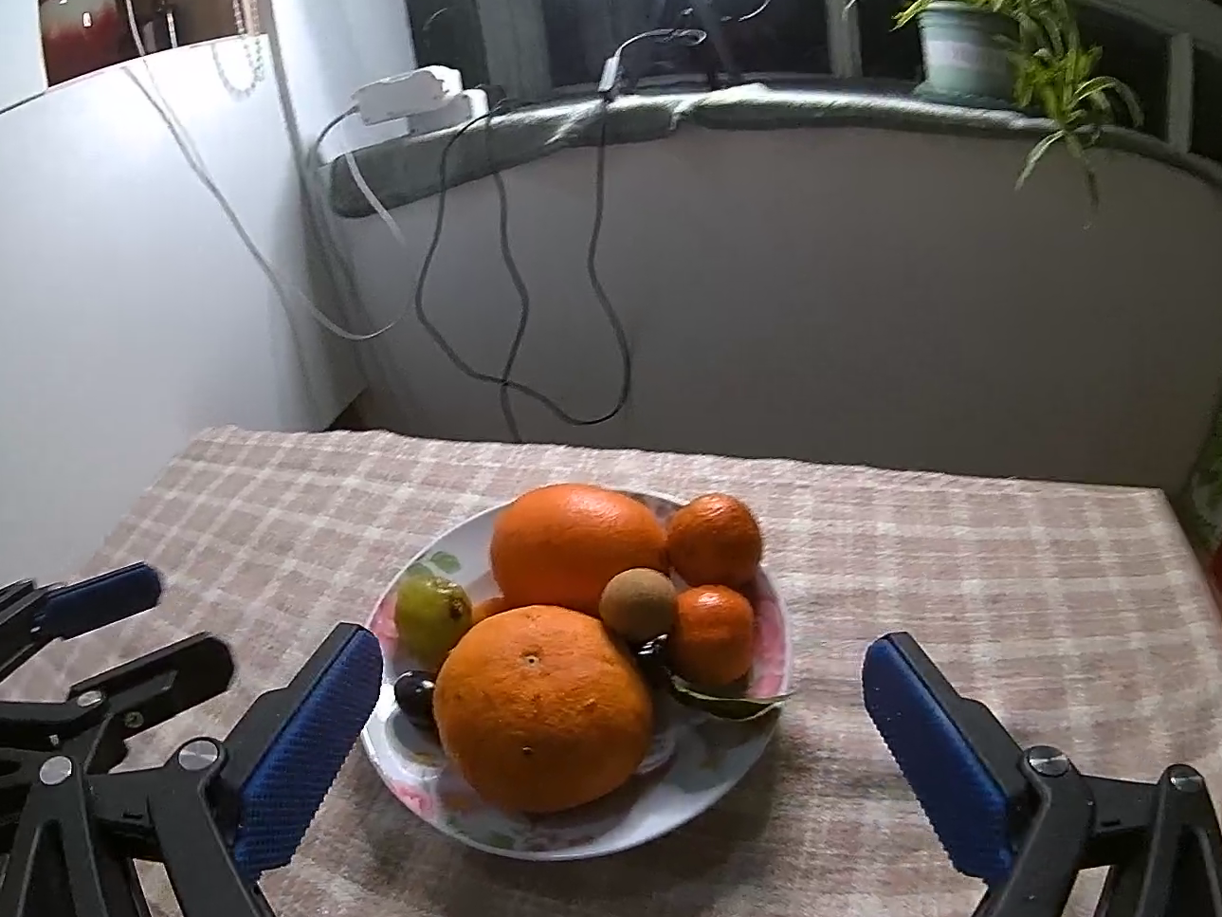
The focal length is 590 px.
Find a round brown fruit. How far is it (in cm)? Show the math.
Location: (637, 600)
Edges: (601, 620), (677, 590)
Apparent size = sqrt((677 - 601)^2 + (620 - 590)^2) = 82 px
Physical size ≈ 2.8 cm
Depth = focal length * physical size / apparent size = 590 * 2.8 / 82 = 20.1 cm
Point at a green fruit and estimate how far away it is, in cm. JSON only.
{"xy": [429, 613], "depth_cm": 22.5}
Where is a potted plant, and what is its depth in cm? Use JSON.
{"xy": [975, 48], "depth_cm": 37.9}
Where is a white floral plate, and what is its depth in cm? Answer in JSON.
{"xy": [586, 845], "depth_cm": 15.7}
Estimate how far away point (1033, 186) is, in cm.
40.7
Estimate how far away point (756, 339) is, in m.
0.59
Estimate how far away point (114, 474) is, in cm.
39.9
